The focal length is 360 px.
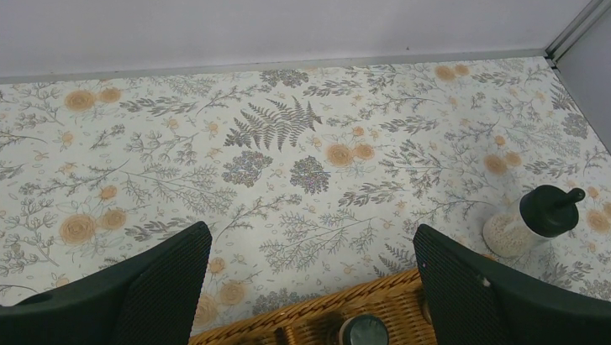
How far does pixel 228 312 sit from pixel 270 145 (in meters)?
0.241

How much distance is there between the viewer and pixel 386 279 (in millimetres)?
400

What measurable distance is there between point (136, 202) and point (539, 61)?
31.50 inches

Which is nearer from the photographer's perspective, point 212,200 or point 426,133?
point 212,200

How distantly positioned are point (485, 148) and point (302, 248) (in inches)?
14.19

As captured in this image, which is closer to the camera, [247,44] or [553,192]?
[553,192]

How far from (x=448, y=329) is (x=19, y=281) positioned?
478 millimetres

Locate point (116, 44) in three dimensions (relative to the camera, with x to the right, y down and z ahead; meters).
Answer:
(-0.278, -0.189, 0.544)

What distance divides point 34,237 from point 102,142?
0.146 m

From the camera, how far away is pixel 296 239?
476 mm

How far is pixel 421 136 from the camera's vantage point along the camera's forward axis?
0.592 meters

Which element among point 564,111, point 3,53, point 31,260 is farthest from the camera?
point 564,111

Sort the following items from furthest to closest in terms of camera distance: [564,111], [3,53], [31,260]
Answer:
[564,111], [3,53], [31,260]

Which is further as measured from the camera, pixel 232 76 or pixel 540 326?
pixel 232 76

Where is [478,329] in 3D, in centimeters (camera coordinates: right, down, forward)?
(4.5, 4.1, 9.0)

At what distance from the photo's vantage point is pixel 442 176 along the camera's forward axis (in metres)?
0.557

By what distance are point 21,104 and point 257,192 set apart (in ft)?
1.170

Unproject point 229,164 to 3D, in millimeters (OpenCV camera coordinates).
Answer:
(-108, -10, 518)

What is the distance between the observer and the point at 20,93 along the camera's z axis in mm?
531

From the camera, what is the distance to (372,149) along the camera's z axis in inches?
22.21

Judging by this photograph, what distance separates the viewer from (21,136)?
497 mm

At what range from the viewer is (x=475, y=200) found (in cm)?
54.3

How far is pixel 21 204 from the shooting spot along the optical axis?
0.452 meters
